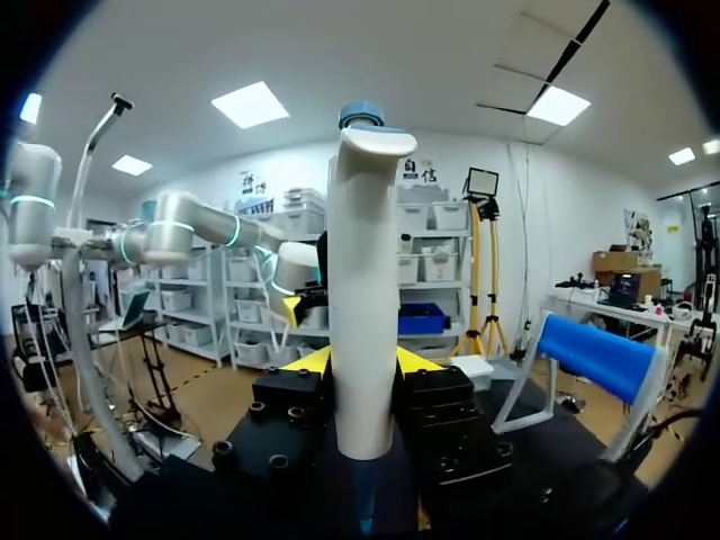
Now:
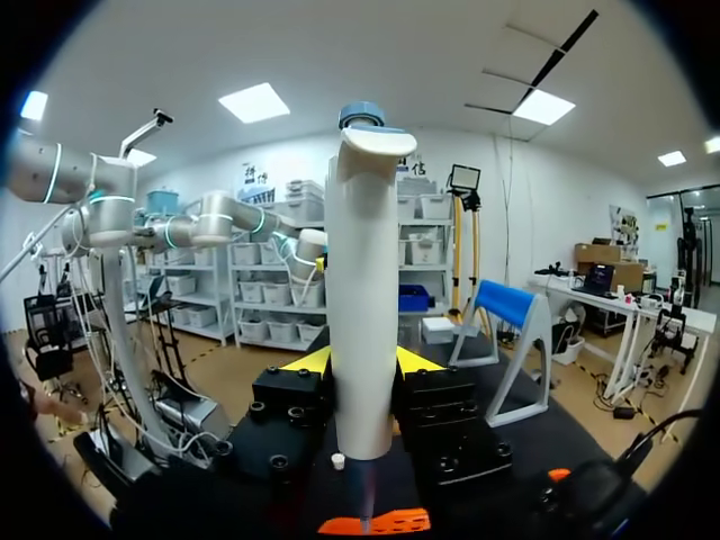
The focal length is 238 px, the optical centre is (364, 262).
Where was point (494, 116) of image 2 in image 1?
[507, 117]
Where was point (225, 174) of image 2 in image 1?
[223, 185]
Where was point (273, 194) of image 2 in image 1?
[272, 204]
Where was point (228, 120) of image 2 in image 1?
[224, 126]
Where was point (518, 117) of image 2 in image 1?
[532, 118]
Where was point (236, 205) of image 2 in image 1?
[200, 210]
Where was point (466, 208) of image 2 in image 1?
[482, 217]
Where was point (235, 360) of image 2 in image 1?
[231, 383]
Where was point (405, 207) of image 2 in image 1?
[416, 217]
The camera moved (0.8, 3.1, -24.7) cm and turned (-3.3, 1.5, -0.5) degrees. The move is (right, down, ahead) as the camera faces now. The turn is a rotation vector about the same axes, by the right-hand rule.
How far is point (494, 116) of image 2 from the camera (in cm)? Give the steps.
Match in image 1: (507, 117)
Lens distortion: too large to triangulate
Depth by eye ≈ 204.8 cm
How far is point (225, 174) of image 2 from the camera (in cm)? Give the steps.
Match in image 1: (223, 185)
Lens distortion: too large to triangulate
Depth by eye ≈ 284.3 cm
